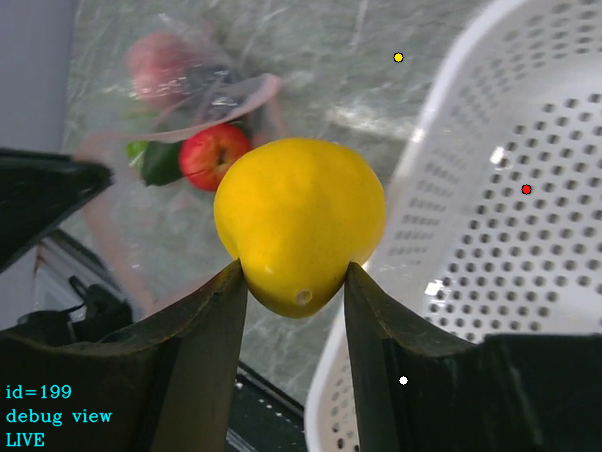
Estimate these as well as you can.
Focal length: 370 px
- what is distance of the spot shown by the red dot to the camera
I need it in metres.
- 0.250 m.
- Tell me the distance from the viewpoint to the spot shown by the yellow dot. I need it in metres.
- 0.299 m.
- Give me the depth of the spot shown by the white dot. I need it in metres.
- 0.057 m.
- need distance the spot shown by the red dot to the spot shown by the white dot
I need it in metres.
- 0.239 m.
